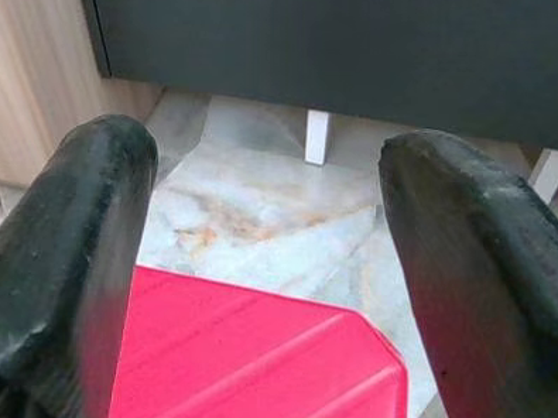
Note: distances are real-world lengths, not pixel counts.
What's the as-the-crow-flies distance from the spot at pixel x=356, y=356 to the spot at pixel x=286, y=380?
Approximately 51mm

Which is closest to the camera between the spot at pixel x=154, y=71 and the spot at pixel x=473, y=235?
The spot at pixel x=473, y=235

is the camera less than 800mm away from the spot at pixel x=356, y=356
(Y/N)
Y

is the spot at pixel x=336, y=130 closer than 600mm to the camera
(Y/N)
N

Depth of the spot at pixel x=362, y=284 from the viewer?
Approximately 953mm

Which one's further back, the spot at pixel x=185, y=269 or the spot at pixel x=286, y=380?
The spot at pixel x=185, y=269

